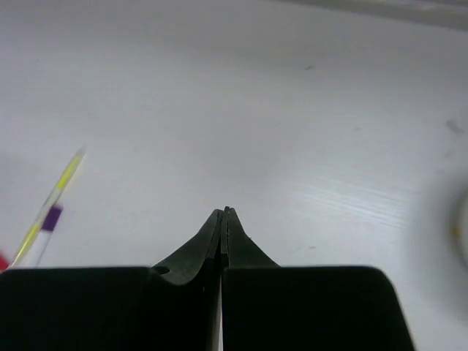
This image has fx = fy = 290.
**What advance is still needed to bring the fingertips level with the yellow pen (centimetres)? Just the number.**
7.9

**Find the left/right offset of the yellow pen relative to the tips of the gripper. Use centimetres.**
24.3 to the left

